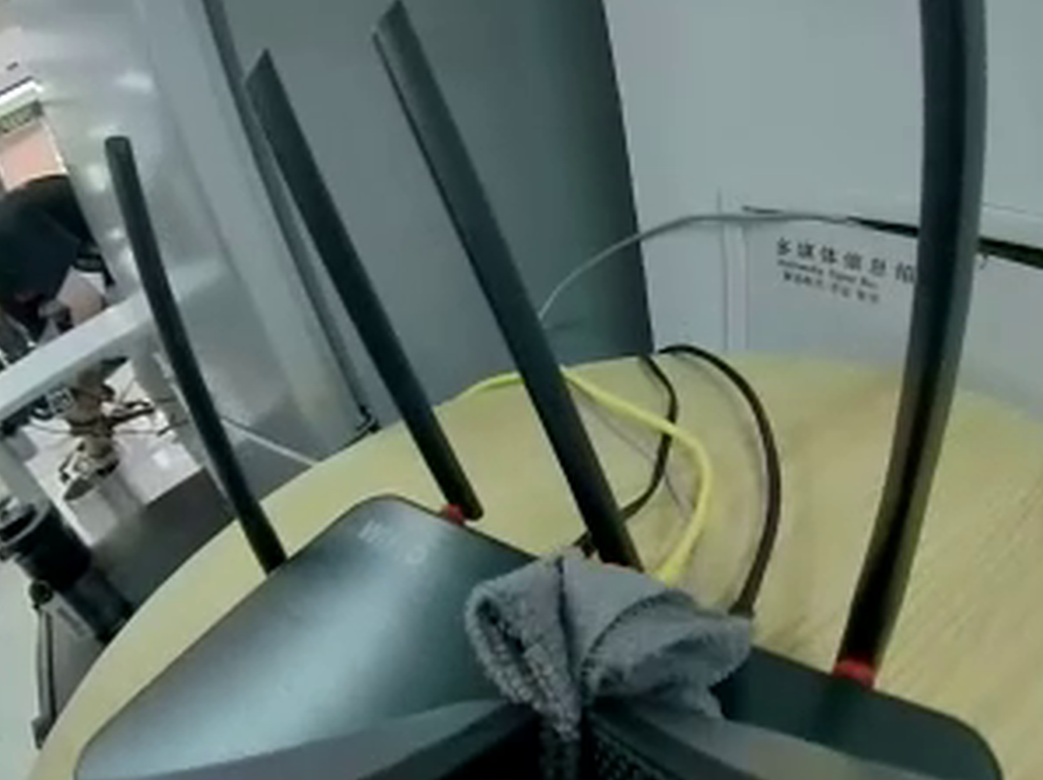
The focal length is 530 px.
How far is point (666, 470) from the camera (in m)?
0.262
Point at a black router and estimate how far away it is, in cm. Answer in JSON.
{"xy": [351, 627], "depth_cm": 16.5}
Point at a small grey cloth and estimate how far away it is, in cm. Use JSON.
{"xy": [568, 631], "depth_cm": 10.6}
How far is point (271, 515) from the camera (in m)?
0.299
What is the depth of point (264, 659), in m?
0.159
